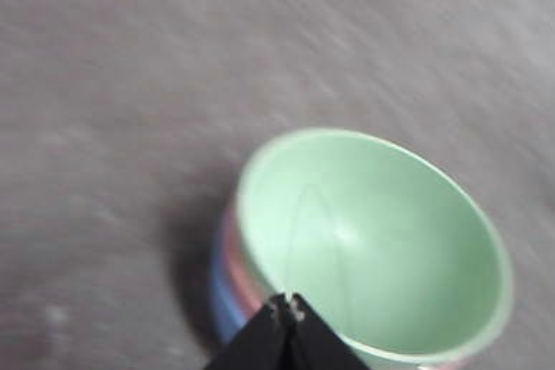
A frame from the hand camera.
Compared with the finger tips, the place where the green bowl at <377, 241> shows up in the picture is higher.
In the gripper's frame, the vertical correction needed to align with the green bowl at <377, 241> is 11.2cm down.
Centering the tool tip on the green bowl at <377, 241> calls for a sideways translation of 6.0cm right.
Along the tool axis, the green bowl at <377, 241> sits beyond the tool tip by 27.0cm.
